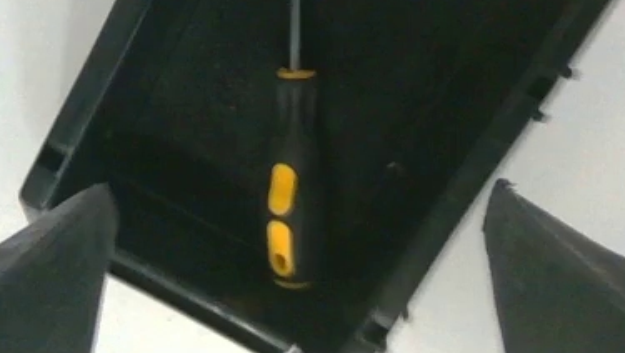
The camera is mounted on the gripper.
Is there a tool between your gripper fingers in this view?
Yes, there is.
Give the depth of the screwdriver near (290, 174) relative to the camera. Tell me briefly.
About 273 millimetres.
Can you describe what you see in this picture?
A black and yellow screwdriver lies in a black tray on a white surface, with two dark gripper fingers at the edges of the view.
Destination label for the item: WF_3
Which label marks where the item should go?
WF_3
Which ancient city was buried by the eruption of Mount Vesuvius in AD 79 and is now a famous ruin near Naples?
Pompeii
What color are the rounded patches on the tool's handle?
Yellow
